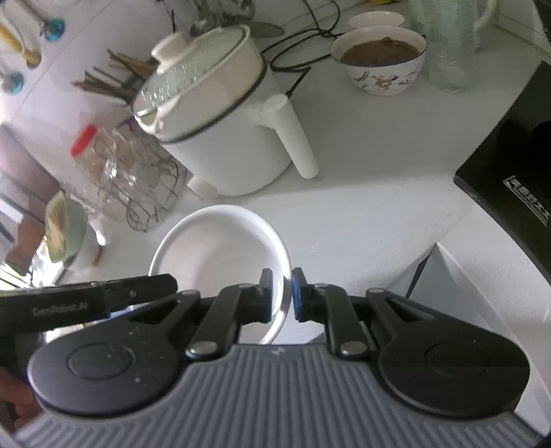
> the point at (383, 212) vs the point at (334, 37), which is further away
point at (334, 37)
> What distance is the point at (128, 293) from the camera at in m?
0.133
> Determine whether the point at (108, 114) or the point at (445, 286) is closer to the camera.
point at (445, 286)
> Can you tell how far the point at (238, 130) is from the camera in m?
0.260
